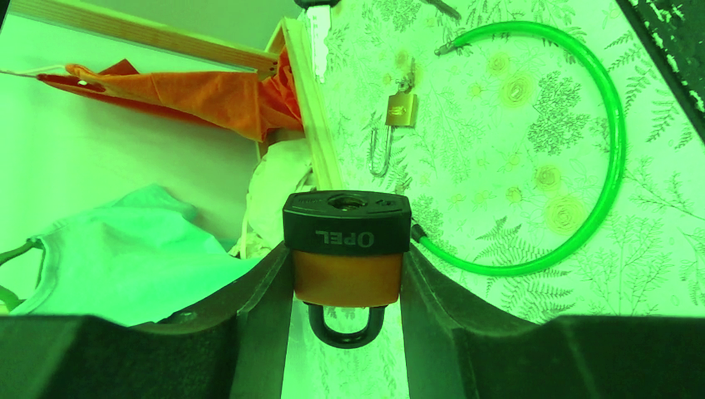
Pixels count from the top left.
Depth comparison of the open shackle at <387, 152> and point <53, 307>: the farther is the open shackle at <387, 152>.
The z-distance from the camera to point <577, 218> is 341 millimeters.
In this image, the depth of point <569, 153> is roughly 349 millimeters.
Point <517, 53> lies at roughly 394 millimeters from the camera.
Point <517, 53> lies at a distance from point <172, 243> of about 621 millimeters.
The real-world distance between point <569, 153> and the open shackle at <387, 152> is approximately 267 millimeters.
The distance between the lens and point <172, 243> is 650 millimeters.
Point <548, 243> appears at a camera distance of 363 millimeters.
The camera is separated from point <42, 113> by 672 millimeters.
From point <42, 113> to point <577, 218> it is 891 millimeters.
